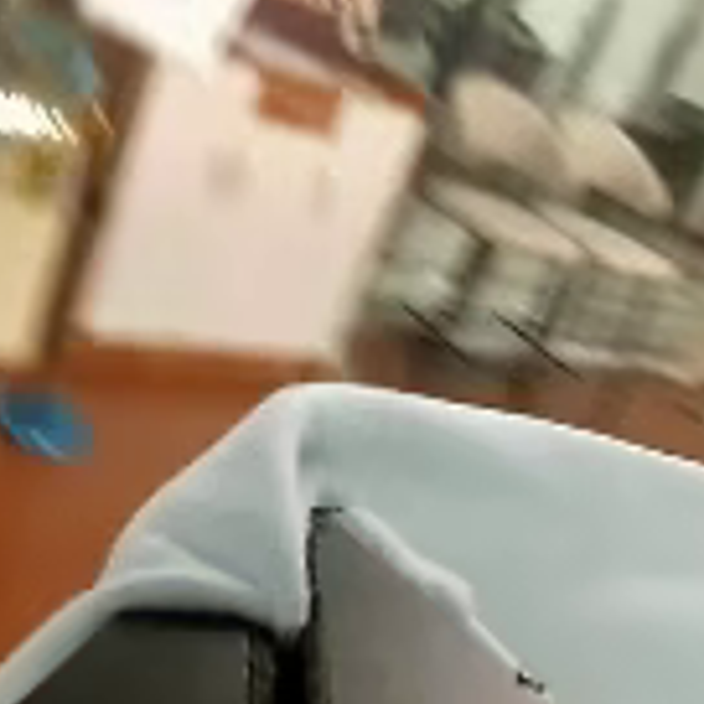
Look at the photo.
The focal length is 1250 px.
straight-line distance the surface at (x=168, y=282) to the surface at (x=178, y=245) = 0.3 ft.
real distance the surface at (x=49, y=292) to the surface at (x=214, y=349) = 1.6 ft.
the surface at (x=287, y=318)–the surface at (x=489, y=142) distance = 2.7 ft.
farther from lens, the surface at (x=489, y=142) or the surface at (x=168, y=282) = The surface at (x=489, y=142).
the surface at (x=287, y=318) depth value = 9.7 ft.
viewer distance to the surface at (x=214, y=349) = 9.4 ft.
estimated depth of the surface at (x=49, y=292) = 8.2 ft.
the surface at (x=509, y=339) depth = 11.6 ft.
